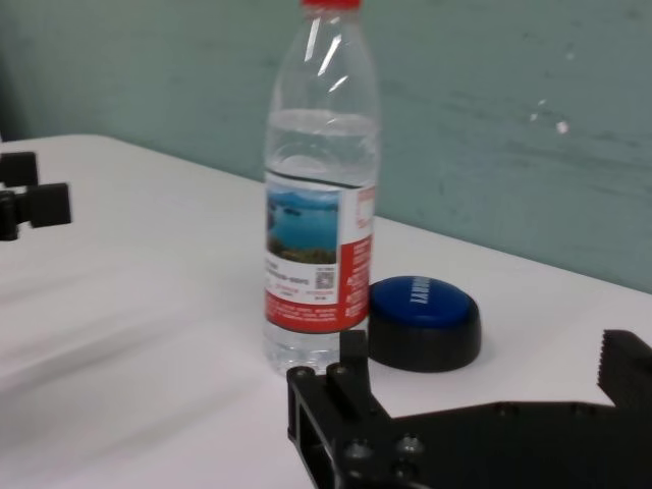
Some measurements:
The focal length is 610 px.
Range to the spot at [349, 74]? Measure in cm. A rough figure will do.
31cm

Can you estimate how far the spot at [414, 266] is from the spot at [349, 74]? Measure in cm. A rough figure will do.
26cm

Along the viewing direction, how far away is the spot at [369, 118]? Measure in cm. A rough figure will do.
32cm

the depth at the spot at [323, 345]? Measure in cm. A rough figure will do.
35cm

